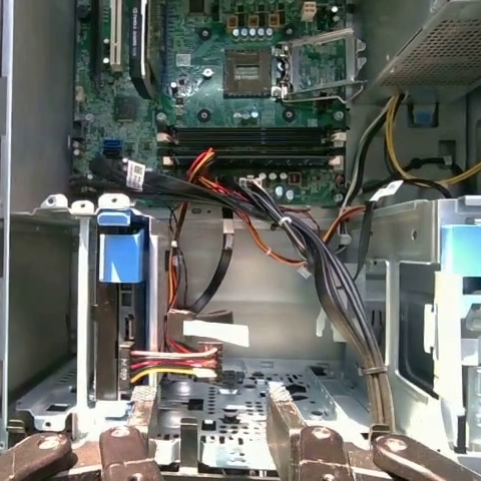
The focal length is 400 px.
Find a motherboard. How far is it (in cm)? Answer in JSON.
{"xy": [242, 79], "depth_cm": 35.2}
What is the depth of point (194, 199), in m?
0.296
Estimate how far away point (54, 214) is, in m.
0.237
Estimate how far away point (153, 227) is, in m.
0.239
